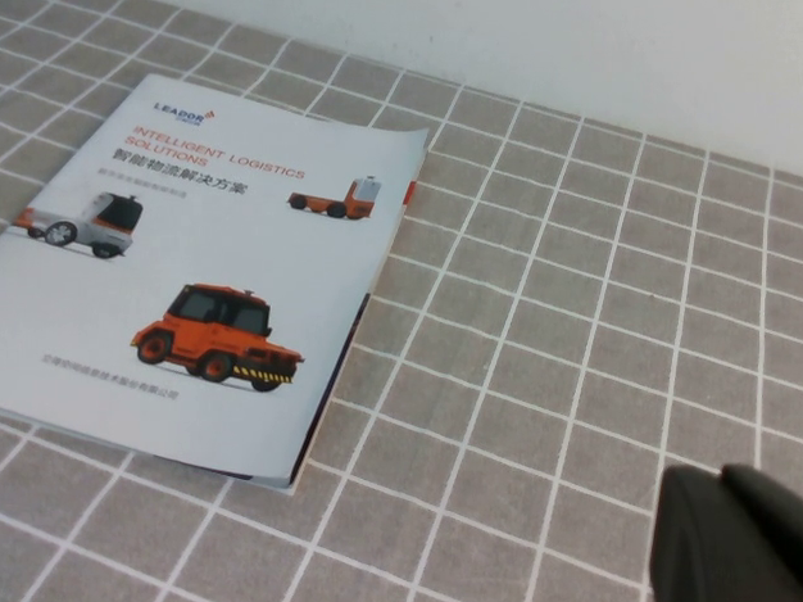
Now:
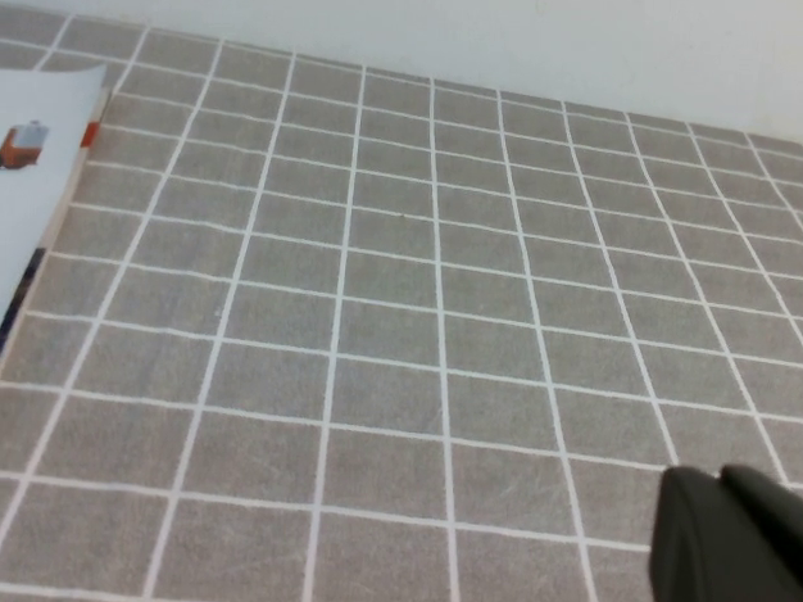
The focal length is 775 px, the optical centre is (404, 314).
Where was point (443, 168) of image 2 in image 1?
[700, 250]
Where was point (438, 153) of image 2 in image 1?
[698, 233]
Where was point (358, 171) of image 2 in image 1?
[619, 245]
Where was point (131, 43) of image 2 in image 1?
[447, 101]
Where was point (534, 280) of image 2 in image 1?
[765, 379]
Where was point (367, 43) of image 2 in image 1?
[651, 114]
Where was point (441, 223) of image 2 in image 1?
[687, 308]
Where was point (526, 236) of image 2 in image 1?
[767, 332]
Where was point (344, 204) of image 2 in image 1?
[601, 278]
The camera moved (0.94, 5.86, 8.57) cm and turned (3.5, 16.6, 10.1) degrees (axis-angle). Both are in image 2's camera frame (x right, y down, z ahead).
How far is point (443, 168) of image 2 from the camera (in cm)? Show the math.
Same point in image 1: (700, 250)
Lens distortion: small
Corrected for the turn = (700, 250) rotated by (-3.5, -16.6, -10.1) degrees = (452, 272)
Shift in y = 272 - 168 = 104 px
Pixels from centre = 272 - 314 = -42 px
Depth = (focal length * move down - pixels from centre * move ahead) / shift = (775 * 5.86 - (-42) * 8.57) / 104 = (4541.5 - (-359.94)) / 104 = 4901.44 / 104 = 47.1 cm
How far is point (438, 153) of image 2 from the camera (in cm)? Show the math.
Same point in image 1: (698, 233)
Lens distortion: small
Corrected for the turn = (698, 233) rotated by (-3.5, -16.6, -10.1) degrees = (448, 256)
Shift in y = 256 - 153 = 103 px
Pixels from centre = 256 - 314 = -58 px
Depth = (focal length * move down - pixels from centre * move ahead) / shift = (775 * 5.86 - (-58) * 8.57) / 103 = (4541.5 - (-497.06)) / 103 = 5038.56 / 103 = 48.9 cm
